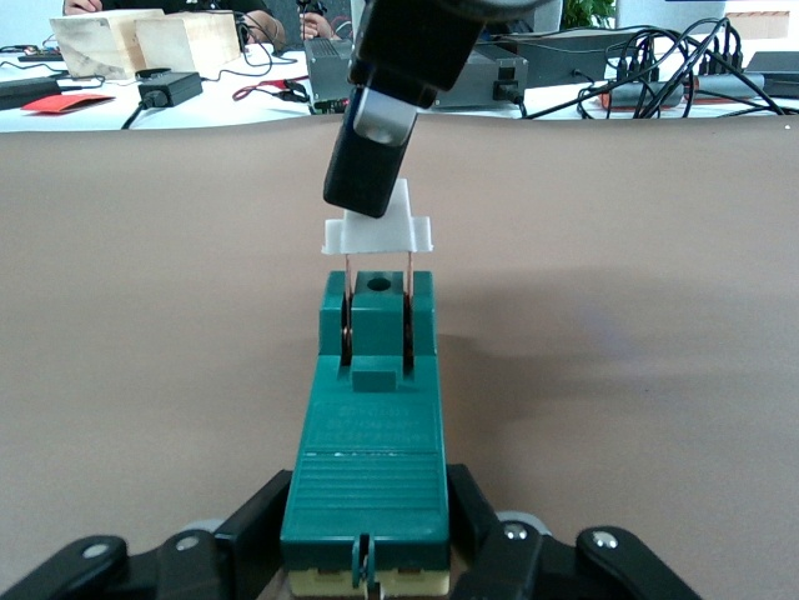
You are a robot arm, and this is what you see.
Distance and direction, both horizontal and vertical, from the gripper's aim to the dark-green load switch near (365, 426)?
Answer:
0.1 centimetres left, 2.8 centimetres up.
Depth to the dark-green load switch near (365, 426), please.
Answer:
About 14.5 centimetres.
